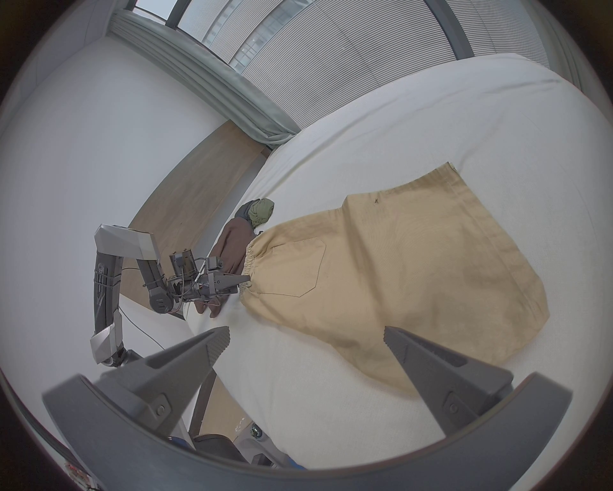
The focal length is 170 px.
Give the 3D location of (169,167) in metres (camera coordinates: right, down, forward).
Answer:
(-0.883, -0.510, 0.816)

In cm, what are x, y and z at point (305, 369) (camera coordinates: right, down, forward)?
(0.0, 17.3, 20.1)

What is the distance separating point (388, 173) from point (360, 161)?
108 mm

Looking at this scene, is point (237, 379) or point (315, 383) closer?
point (315, 383)

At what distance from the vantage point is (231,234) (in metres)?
0.594

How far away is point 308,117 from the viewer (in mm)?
1094

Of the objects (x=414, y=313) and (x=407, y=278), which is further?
(x=407, y=278)

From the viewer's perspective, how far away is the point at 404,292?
6.85 inches

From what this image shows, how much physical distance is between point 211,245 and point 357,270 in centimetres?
97.5

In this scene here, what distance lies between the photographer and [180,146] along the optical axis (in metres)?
0.862

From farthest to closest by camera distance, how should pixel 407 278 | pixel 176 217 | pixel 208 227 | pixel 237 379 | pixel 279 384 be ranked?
pixel 208 227 > pixel 176 217 > pixel 237 379 > pixel 279 384 > pixel 407 278

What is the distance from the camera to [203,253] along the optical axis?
908 millimetres

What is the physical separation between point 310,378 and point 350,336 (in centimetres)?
8.3

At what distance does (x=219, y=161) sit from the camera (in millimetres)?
1019

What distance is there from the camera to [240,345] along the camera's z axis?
1.037 ft

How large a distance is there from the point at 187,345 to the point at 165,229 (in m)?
1.046

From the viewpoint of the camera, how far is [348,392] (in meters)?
0.150

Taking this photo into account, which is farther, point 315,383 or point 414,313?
point 315,383

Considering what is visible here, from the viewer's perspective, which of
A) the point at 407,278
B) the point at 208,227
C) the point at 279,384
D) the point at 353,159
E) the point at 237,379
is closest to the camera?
the point at 407,278

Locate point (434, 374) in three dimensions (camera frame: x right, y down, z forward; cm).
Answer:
(5.3, 5.3, 4.6)

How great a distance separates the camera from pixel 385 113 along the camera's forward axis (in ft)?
1.423

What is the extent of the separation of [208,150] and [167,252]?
753mm

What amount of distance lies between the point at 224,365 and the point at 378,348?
352 mm
